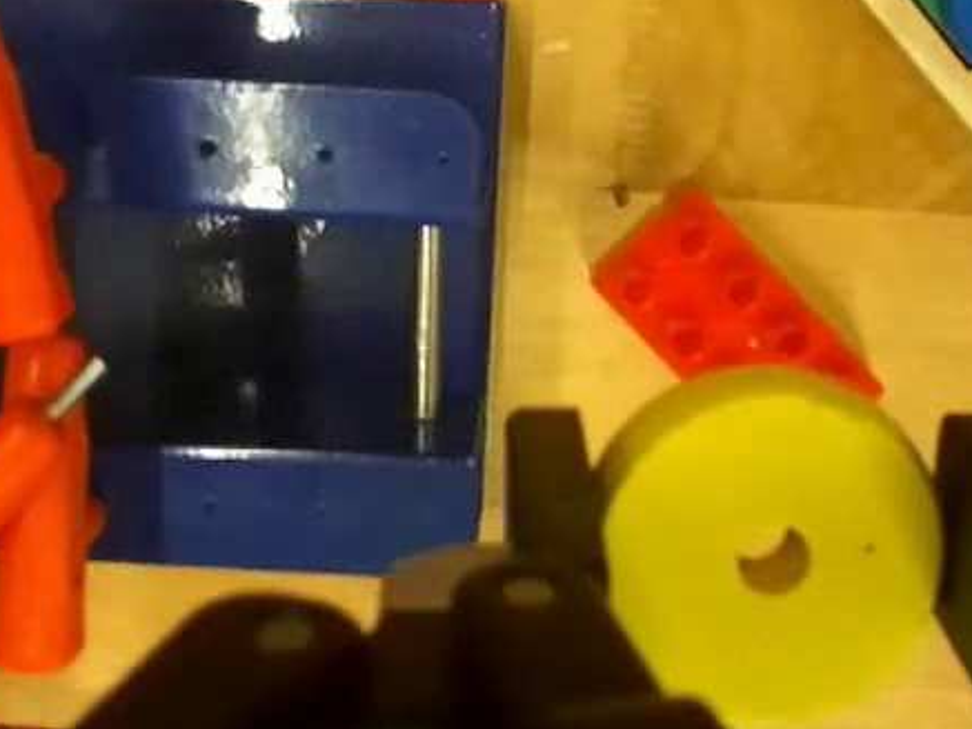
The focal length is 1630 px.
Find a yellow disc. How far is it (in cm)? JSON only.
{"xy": [768, 490], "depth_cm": 16.6}
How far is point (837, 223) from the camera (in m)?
0.37
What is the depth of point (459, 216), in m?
0.29
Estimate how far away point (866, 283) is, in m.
0.38
